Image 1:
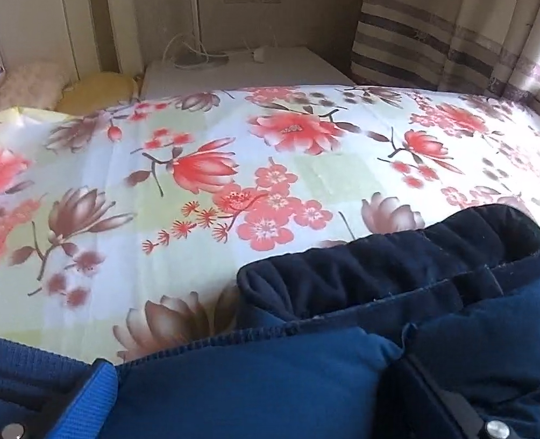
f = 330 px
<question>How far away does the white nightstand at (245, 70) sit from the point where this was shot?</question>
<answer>0.758 m</answer>
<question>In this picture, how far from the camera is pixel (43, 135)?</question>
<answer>0.274 m</answer>
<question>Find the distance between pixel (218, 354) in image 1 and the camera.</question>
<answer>0.105 m</answer>
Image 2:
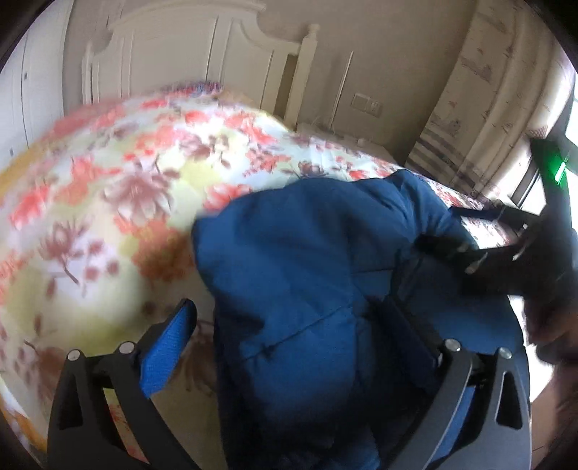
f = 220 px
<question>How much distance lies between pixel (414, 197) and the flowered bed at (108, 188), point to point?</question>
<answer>0.306 m</answer>
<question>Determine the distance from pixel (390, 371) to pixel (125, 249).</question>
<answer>0.195 m</answer>
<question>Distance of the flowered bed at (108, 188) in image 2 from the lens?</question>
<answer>0.163 m</answer>
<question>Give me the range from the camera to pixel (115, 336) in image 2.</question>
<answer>0.109 m</answer>
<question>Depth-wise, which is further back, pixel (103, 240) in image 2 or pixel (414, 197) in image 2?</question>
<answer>Pixel (414, 197) in image 2</answer>
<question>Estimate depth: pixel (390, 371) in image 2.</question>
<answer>0.080 m</answer>
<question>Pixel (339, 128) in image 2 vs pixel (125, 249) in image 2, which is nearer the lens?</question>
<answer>Pixel (125, 249) in image 2</answer>
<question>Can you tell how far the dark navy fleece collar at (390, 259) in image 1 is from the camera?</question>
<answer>0.151 m</answer>
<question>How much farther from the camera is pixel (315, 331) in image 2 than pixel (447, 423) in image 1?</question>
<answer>0.031 m</answer>
